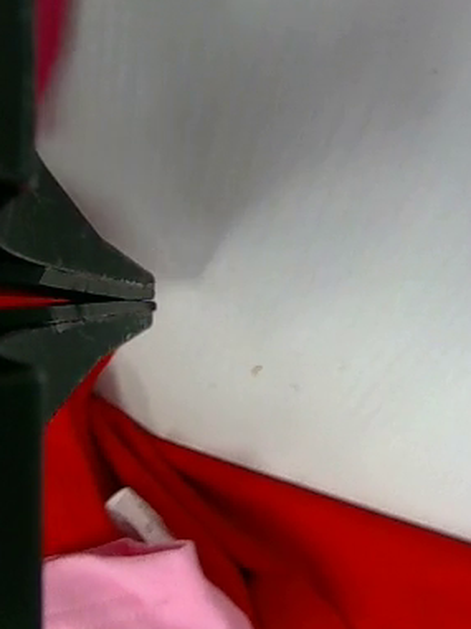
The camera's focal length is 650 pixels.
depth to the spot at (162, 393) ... 0.205 m
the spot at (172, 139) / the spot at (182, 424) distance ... 0.102 m
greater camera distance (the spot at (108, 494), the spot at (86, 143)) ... The spot at (108, 494)
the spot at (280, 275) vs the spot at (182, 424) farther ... The spot at (182, 424)
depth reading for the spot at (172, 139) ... 0.141 m
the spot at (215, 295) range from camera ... 0.167 m
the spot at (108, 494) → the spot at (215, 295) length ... 0.077 m
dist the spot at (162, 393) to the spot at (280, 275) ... 0.071 m
